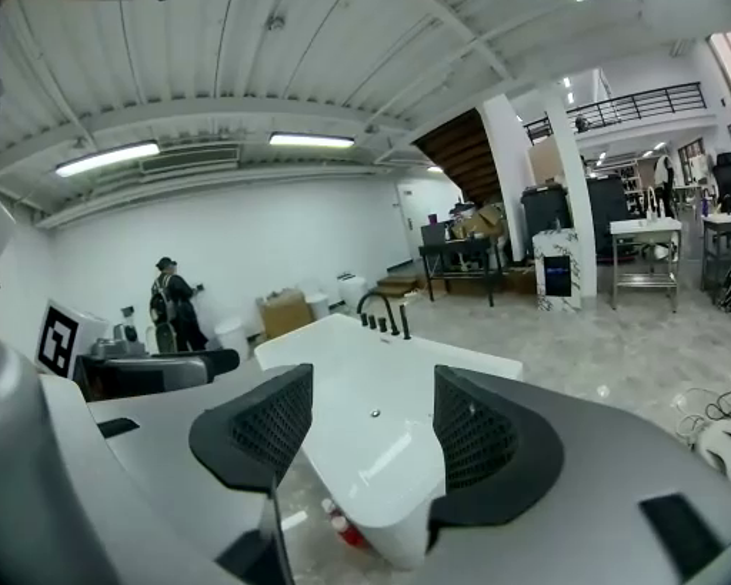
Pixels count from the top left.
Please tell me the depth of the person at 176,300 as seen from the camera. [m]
Close to 2.27 metres.

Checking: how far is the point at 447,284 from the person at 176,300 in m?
Just about 3.96 metres.

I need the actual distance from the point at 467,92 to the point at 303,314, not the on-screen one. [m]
Estimated: 3.92 metres.

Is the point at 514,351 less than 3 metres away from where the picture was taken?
Yes.

